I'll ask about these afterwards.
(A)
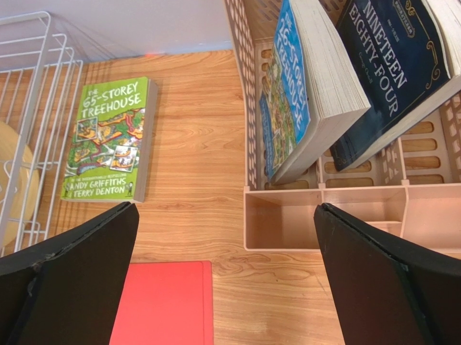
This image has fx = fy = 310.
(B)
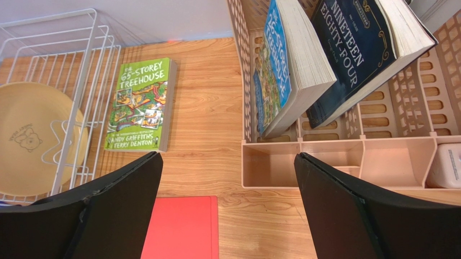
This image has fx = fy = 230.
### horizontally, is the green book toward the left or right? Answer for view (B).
left

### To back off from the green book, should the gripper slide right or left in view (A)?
right

